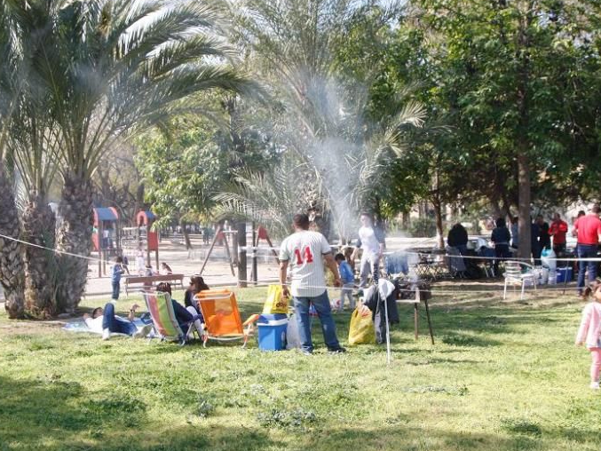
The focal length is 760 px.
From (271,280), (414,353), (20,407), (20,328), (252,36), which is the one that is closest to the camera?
(20,407)

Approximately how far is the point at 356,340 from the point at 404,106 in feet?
25.8

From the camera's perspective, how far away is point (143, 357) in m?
8.72

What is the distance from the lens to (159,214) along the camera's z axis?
98.3 ft

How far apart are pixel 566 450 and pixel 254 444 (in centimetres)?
205

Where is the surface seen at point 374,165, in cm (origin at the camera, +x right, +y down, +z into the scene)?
(142, -116, 1488)

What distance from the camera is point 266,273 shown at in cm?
2621

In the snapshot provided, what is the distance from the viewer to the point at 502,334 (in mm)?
10080

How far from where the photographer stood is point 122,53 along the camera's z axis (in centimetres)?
1288

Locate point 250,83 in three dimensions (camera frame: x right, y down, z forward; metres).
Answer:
(-0.90, -2.57, 13.84)

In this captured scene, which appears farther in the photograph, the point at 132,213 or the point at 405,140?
the point at 132,213

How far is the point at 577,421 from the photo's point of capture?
5714 mm

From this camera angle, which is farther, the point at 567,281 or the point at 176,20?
the point at 567,281

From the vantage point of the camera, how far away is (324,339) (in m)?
9.33

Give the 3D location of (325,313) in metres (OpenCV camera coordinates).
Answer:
(0.28, 1.02, 8.77)

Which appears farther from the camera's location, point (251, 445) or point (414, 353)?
point (414, 353)

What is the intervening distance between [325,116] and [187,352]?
7.58m

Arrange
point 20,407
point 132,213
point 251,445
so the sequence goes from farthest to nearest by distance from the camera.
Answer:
point 132,213 → point 20,407 → point 251,445

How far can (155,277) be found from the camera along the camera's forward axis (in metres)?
18.2

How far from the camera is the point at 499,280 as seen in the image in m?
19.0

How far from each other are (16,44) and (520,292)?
1068 cm

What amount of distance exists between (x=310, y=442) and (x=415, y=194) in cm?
1737

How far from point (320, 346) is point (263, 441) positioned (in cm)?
419
